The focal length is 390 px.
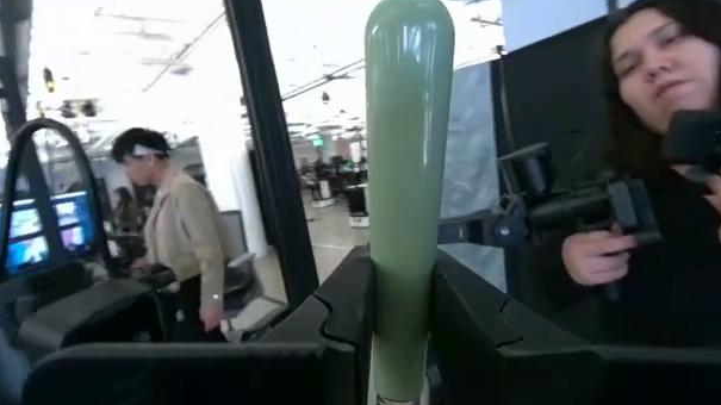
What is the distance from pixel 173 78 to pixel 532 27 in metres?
3.42

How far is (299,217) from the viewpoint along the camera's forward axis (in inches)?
18.48

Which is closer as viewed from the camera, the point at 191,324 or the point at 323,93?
the point at 191,324

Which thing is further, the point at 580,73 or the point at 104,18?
the point at 104,18

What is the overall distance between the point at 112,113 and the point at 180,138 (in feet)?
2.13

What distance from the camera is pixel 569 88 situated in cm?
103.3

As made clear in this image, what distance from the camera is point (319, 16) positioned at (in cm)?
380.2

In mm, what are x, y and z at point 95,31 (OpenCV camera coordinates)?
(-2335, -1509, 3399)

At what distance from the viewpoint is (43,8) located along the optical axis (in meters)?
3.09

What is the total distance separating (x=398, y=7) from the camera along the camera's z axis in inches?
2.83

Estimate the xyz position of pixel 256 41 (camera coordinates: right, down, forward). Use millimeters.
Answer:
(-121, -188, 450)

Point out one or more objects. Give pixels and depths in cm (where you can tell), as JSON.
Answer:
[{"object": "green spatula handle", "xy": [408, 167], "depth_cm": 7.9}, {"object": "person", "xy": [659, 180]}]

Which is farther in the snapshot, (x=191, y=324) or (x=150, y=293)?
(x=191, y=324)

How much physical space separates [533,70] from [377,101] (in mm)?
1215

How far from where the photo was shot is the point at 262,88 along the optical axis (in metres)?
0.45

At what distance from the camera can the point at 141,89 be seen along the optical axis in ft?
12.60

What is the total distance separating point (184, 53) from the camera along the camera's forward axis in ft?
12.63

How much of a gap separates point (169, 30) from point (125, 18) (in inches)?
14.99
